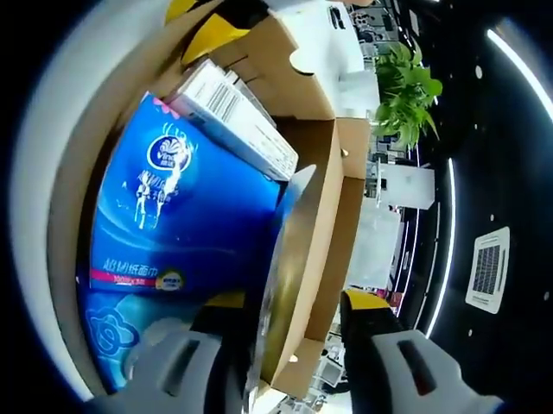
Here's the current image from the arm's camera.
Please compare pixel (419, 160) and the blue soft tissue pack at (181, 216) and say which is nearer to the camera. blue soft tissue pack at (181, 216)
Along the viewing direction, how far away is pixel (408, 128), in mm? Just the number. 437
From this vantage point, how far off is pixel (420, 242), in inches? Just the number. 163.0
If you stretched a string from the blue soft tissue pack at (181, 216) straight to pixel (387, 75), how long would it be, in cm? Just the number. 60.2
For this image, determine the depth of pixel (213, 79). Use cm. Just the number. 7.7
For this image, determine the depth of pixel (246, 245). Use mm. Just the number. 130
